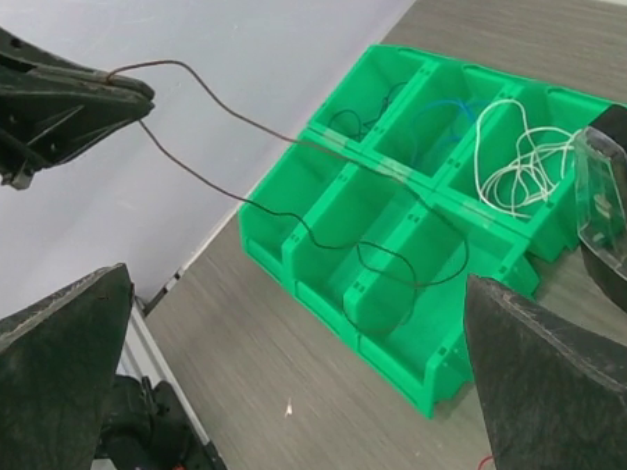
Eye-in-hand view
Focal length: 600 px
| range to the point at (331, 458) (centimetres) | 62.4 |
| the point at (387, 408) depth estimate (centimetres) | 61.5 |
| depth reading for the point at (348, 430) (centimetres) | 62.8 |
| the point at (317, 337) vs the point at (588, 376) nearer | point at (588, 376) |
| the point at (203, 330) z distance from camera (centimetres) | 83.1 |
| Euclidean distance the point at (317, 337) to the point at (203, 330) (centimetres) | 19.8 |
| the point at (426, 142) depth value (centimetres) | 73.3 |
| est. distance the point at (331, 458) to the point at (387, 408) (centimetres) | 7.8 |
